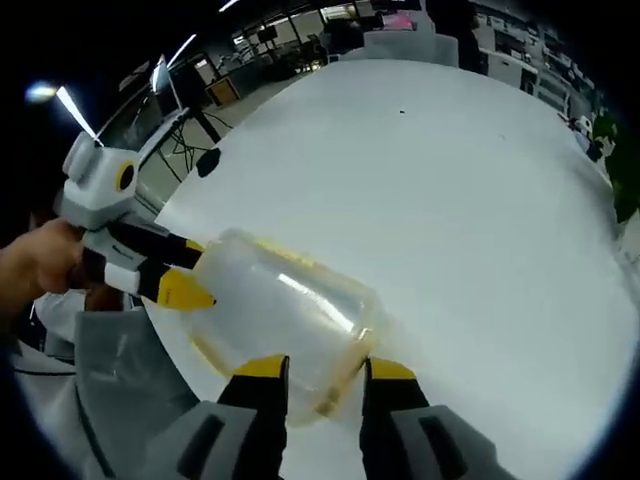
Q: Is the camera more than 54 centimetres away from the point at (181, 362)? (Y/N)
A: N
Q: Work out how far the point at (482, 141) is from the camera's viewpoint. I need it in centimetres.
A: It's roughly 24.3 centimetres from the lens.
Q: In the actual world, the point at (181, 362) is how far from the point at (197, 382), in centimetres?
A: It's about 4.5 centimetres.
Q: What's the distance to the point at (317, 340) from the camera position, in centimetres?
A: About 17.2 centimetres.
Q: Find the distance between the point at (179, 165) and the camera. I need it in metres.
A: The point at (179, 165) sits about 2.051 metres away.
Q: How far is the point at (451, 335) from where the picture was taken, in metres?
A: About 0.158 metres.
